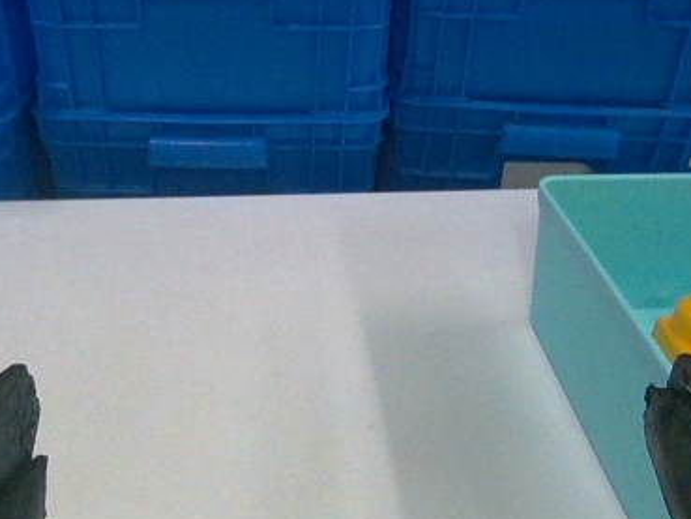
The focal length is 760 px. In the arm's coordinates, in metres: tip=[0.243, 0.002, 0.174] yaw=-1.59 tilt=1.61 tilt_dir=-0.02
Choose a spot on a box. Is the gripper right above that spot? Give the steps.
Box: at (570, 300)
Where the gripper would land: below the image
Gap right in the image ≈ 0.148 m
Gap up in the image ≈ 0.263 m
Image right, in the arm's axes = (cos(yaw), sin(yaw)) = (cos(-1.59), sin(-1.59)) = (-0.019, -1.000)
Image up, in the arm's axes = (-sin(yaw), cos(yaw)) = (1.000, -0.019)
Move = gap right × image right + gap up × image up = 0.148 × (-0.019, -1.000) + 0.263 × (1.000, -0.019) = (0.260, -0.153) m
Target = tip + move = (0.243, 0.002) + (0.260, -0.153) = (0.503, -0.151) m
Distance to move = √(0.260² + (-0.153)²) = 0.302 m
Lined up (within 0.02 m)? 0.302 ≥ 0.02, so no
